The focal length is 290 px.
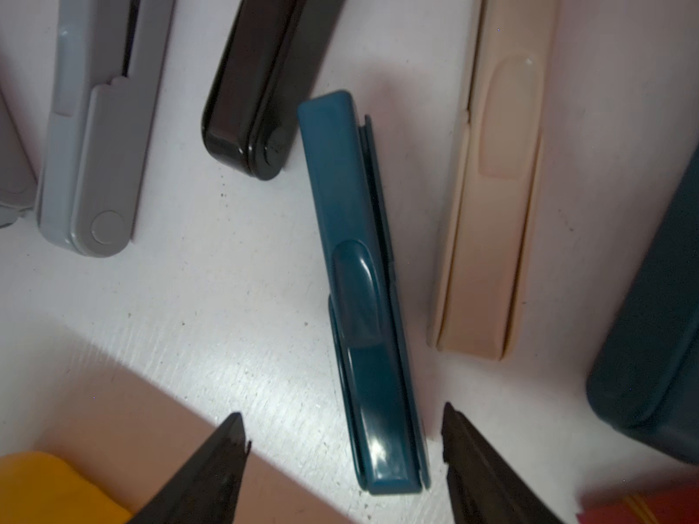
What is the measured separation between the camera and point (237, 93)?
11.7cm

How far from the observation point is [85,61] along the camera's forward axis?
131 mm

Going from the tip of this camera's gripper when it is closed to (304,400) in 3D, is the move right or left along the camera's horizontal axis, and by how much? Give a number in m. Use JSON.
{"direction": "left", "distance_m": 0.028}

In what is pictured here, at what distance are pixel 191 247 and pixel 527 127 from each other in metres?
0.161

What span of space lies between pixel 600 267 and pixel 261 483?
186 millimetres

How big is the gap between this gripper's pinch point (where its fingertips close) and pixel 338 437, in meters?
0.061

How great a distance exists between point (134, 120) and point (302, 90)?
0.301 ft

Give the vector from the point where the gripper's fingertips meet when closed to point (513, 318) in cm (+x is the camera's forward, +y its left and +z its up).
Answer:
(0.3, -4.9, 3.3)

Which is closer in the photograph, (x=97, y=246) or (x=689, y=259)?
(x=689, y=259)

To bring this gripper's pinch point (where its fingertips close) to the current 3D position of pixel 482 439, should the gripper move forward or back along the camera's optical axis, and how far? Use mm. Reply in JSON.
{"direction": "back", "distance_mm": 19}

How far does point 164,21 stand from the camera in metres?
0.154

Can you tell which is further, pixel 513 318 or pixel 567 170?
pixel 567 170

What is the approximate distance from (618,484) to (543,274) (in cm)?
8.4

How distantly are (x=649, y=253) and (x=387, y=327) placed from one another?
0.098m

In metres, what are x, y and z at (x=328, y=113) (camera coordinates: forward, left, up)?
(0.107, 0.008, 0.050)

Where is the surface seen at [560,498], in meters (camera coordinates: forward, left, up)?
(0.124, -0.090, -0.093)

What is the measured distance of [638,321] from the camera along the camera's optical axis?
0.325 feet

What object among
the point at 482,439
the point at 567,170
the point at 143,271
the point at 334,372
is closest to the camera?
the point at 482,439

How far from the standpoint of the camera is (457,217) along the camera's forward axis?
0.322ft

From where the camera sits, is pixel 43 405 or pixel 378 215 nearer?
pixel 378 215

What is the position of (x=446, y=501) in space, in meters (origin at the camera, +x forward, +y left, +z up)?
(0.136, -0.045, -0.103)

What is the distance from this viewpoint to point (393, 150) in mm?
133

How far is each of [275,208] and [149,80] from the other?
0.093 meters

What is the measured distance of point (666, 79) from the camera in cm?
11.0

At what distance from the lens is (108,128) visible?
14.2 cm

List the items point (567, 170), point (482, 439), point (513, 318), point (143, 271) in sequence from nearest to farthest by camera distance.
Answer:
1. point (482, 439)
2. point (513, 318)
3. point (567, 170)
4. point (143, 271)

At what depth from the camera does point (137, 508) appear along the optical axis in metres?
0.172
